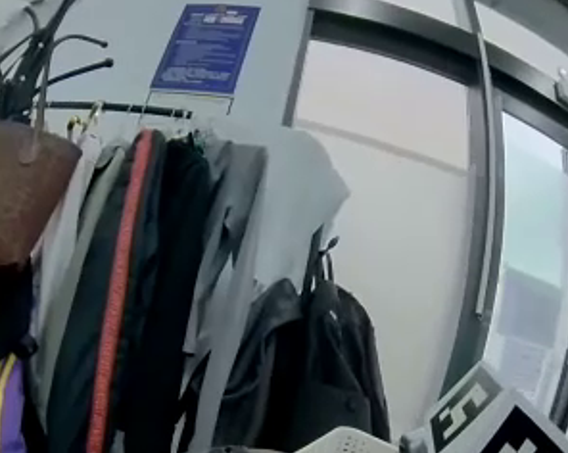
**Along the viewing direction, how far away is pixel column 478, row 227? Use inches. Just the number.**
48.5

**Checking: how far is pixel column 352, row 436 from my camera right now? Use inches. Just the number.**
14.3

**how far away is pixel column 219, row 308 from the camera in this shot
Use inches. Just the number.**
19.2

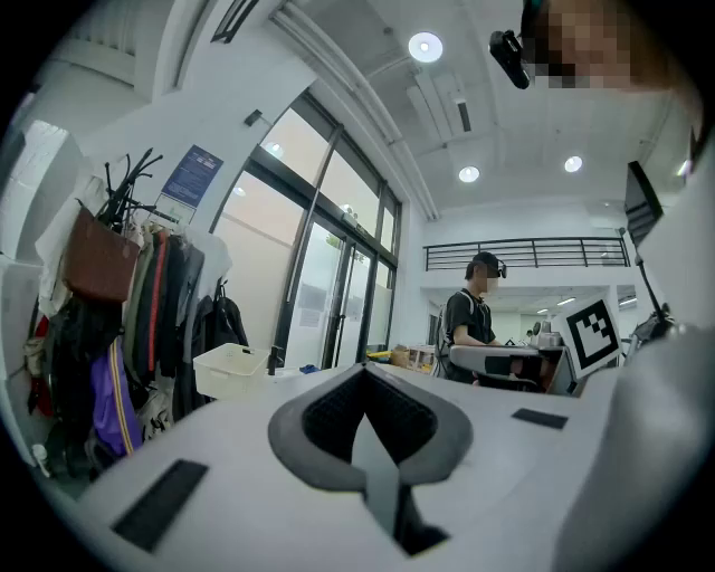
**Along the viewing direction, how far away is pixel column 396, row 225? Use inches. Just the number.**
169.4

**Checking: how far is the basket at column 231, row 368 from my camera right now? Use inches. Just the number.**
29.0

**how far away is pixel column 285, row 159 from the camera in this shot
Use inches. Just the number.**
68.2

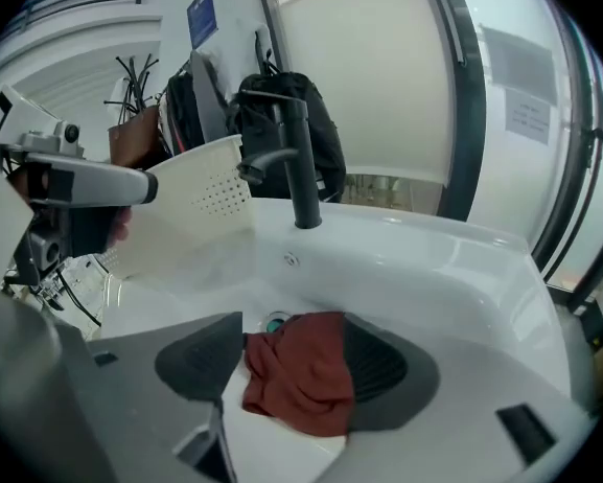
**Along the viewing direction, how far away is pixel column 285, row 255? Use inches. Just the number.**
9.8

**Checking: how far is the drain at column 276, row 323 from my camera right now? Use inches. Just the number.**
10.0

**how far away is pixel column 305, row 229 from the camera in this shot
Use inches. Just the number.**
9.7

